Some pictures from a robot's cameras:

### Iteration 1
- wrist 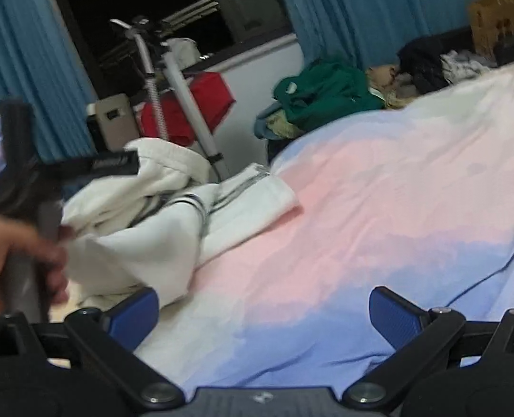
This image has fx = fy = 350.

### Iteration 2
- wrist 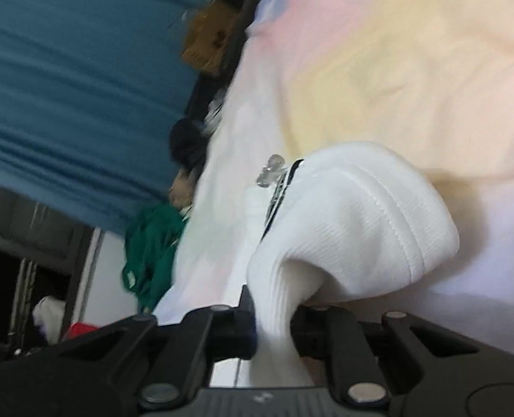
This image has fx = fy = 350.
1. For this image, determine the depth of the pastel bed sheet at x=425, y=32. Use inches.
8.6
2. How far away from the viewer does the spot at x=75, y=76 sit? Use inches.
61.0
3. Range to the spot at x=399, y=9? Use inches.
10.0
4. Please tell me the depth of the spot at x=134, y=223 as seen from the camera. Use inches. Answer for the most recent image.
61.0
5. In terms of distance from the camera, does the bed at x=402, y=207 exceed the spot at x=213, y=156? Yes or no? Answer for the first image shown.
No
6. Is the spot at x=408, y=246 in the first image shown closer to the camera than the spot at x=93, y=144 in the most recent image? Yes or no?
Yes
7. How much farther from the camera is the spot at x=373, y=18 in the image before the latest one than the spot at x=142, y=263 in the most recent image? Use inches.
8.3
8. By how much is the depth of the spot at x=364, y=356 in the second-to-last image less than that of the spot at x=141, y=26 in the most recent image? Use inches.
56.9
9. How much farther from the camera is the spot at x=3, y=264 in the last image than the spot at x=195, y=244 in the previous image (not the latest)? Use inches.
45.5
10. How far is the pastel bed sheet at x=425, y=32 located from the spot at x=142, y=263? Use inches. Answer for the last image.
51.7
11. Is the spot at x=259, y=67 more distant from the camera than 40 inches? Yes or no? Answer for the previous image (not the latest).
Yes
